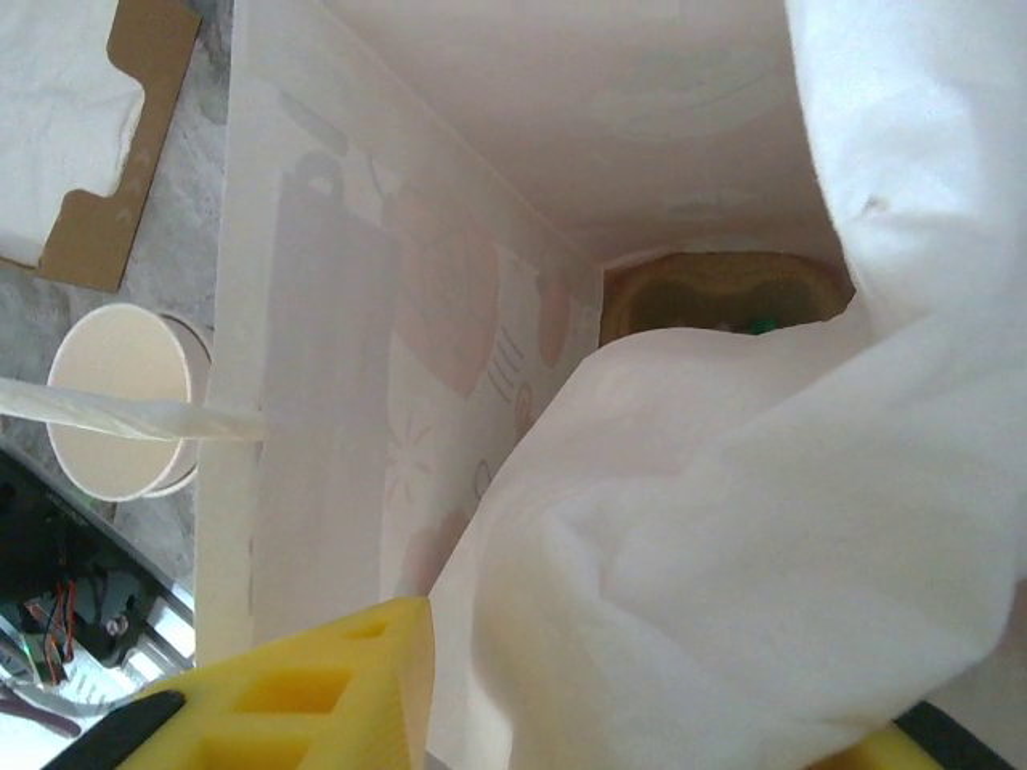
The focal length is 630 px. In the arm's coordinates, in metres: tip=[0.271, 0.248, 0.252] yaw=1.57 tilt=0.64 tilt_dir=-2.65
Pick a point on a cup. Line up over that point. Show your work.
Cup: at (125, 352)
Going straight down, the gripper lands at: (678, 500)
Offset right in the image ≈ -0.238 m
Offset up in the image ≈ 0.077 m
Image right, in the arm's axes = (cos(yaw), sin(yaw)) = (cos(1.57), sin(1.57)) = (0.001, 1.000)
Image up, in the arm's axes = (-sin(yaw), cos(yaw)) = (-1.000, 0.001)
Move = offset right × image right + offset up × image up = -0.238 × (0.001, 1.000) + 0.077 × (-1.000, 0.001) = (-0.077, -0.238) m
Target = tip + move = (0.271, 0.248) + (-0.077, -0.238) = (0.194, 0.010) m
Length of the move = √((-0.077)² + (-0.238)²) = 0.250 m
Lined up before the move (within 0.02 m)? 0.250 ≥ 0.02, so no
